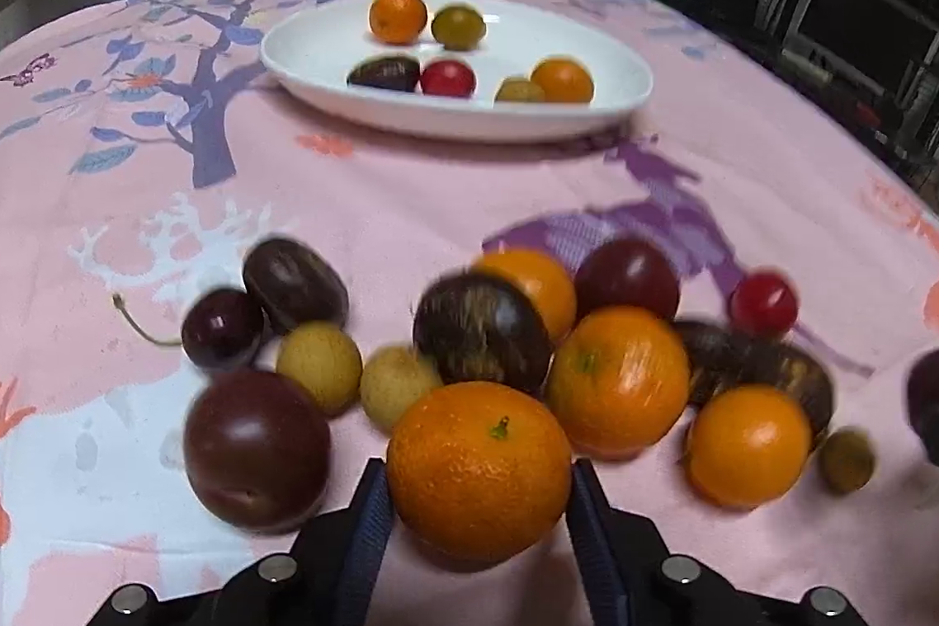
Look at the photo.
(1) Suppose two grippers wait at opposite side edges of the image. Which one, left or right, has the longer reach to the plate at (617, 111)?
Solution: left
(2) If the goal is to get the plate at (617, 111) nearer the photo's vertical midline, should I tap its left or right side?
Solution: right
